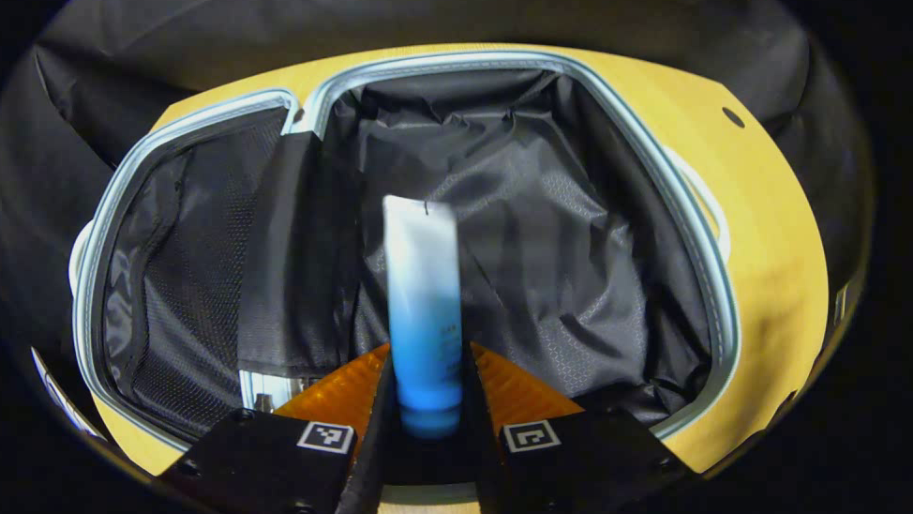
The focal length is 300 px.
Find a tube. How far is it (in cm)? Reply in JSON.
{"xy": [423, 303], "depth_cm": 11.4}
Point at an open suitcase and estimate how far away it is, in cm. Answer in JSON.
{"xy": [681, 190], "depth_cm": 14.0}
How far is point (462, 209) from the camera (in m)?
0.22
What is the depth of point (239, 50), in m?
0.31
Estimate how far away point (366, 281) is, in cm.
18.3
